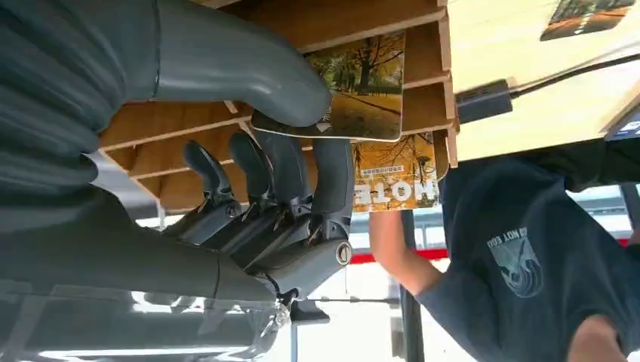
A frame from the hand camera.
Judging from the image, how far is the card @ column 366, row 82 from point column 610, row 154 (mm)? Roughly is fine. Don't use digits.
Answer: eight hundred twenty-two millimetres
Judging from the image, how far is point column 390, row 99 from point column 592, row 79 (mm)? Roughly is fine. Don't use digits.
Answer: three hundred twenty-nine millimetres
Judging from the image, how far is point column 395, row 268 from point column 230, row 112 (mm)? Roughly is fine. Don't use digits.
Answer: five hundred fourteen millimetres
